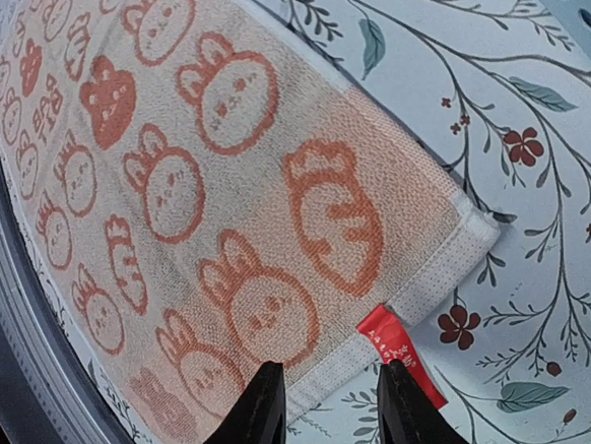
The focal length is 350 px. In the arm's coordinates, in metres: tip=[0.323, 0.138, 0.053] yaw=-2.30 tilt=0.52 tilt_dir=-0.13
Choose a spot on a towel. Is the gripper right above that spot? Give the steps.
Towel: pixel (226, 205)
Where the gripper would land: (363, 323)
Error right in the picture ≈ -0.064 m
Error up in the picture ≈ 0.050 m
Picture right, in the arm's axes = (cos(yaw), sin(yaw)) = (cos(-2.30), sin(-2.30)) = (-0.666, -0.746)
Picture up, in the arm's axes = (-sin(yaw), cos(yaw)) = (0.746, -0.666)
Move = error right × picture right + error up × picture up = -0.064 × (-0.666, -0.746) + 0.050 × (0.746, -0.666) = (0.080, 0.014) m
New position = tip + move = (0.323, 0.138) + (0.080, 0.014) = (0.403, 0.152) m
Distance to move = √(0.080² + 0.014²) = 0.081 m
Lined up (within 0.02 m)? 0.081 ≥ 0.02, so no
